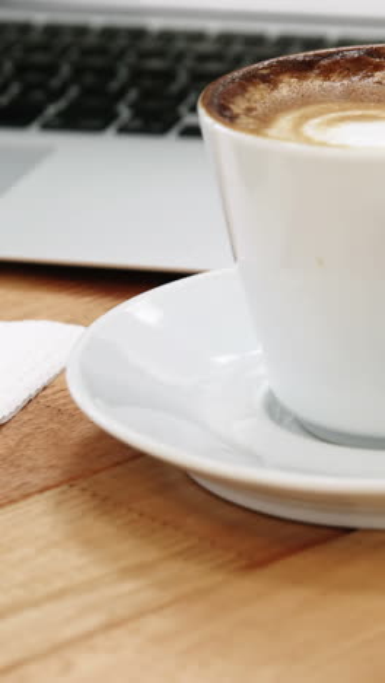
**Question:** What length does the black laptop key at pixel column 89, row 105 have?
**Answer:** 18 millimetres

